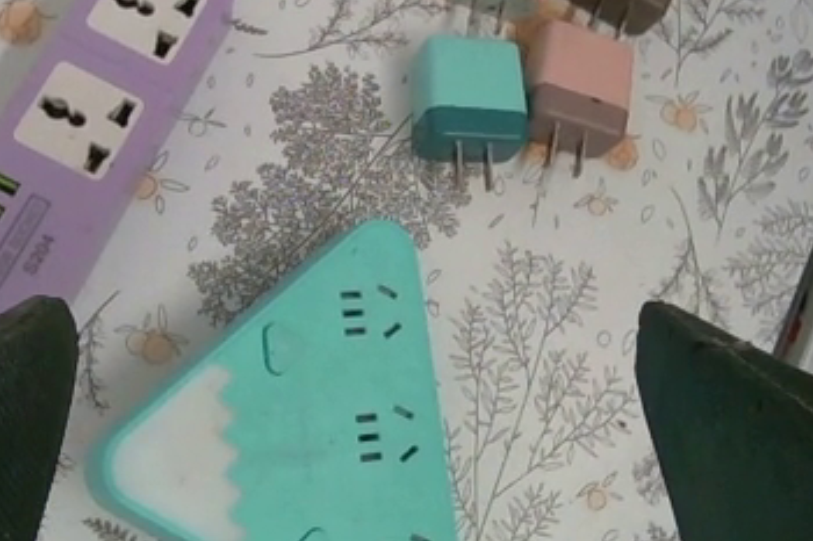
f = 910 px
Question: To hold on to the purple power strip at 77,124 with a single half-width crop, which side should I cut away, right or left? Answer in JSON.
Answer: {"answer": "right"}

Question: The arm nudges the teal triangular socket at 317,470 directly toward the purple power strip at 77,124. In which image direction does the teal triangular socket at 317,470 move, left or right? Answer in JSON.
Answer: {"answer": "left"}

